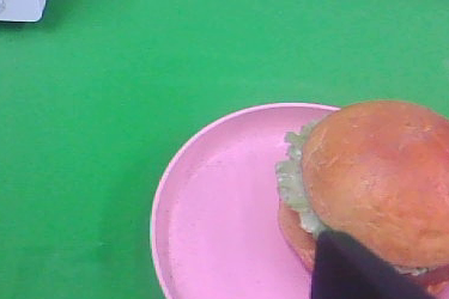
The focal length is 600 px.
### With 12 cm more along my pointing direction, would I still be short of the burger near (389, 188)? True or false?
true

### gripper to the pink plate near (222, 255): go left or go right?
right

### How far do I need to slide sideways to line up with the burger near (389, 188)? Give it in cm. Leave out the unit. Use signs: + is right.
12.3

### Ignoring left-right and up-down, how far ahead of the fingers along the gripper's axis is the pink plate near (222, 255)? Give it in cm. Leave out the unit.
21.5

